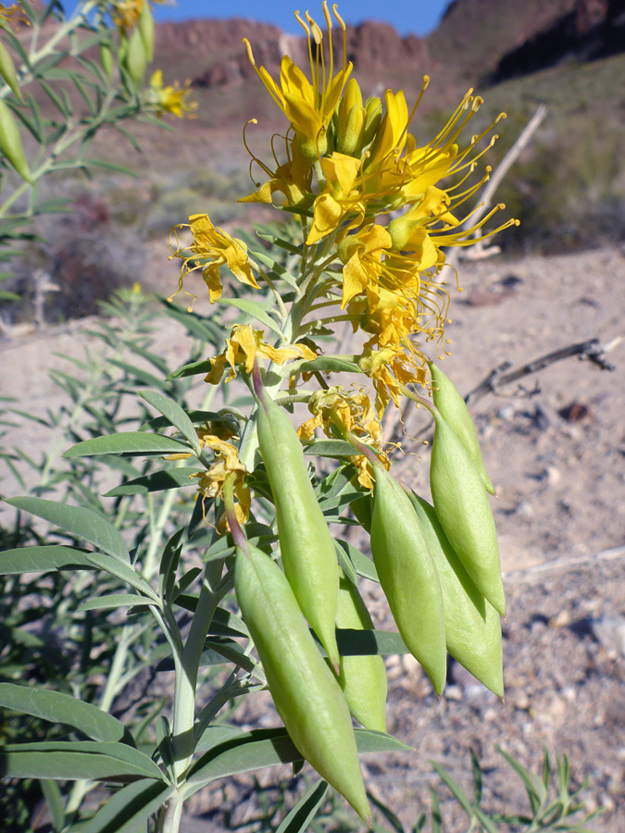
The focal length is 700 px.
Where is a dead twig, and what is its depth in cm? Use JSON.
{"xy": [541, 363], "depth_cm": 23.7}
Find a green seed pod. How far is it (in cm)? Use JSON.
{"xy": [300, 525], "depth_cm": 9.3}
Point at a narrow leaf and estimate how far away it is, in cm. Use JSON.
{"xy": [268, 752], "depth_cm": 10.7}
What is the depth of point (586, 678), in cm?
34.0
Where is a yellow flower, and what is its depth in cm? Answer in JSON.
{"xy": [249, 352], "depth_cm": 11.1}
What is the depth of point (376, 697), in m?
0.113
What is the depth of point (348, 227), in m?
0.116
